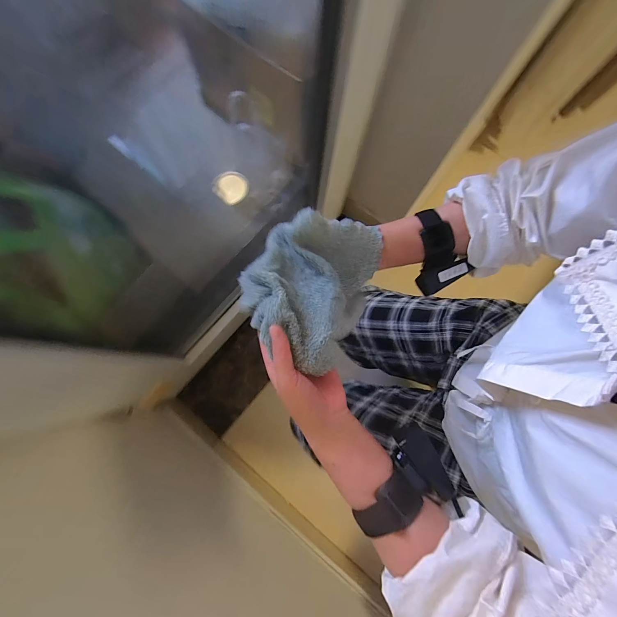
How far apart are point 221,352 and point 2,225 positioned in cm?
46.8

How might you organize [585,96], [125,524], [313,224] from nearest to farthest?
[313,224] → [125,524] → [585,96]

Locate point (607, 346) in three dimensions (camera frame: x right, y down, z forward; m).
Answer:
(0.170, 0.022, 0.165)

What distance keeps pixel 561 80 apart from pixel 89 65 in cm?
137.6

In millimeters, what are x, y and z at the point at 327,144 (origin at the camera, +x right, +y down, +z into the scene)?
(51, -438, 771)

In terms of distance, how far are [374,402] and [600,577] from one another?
330 millimetres

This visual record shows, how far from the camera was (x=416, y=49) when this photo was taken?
487 mm

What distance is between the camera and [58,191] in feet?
1.609

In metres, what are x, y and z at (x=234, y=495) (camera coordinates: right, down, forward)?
(-0.154, 0.390, 0.604)

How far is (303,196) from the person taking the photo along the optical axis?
0.962m

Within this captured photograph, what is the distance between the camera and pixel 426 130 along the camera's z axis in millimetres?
702

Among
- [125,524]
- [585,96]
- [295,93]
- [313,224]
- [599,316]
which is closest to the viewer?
[599,316]

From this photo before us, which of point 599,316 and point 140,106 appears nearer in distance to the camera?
point 599,316

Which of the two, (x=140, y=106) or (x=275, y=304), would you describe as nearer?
(x=275, y=304)

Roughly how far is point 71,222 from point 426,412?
26.24 inches

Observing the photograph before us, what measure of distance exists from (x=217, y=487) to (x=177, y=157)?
1271mm

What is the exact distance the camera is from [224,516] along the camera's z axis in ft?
1.774

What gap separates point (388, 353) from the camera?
54.3 cm

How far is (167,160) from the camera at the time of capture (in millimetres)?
1255

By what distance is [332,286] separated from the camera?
0.308m

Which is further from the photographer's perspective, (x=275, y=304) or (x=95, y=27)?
(x=95, y=27)

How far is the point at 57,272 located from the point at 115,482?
0.351 m

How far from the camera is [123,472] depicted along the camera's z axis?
482mm
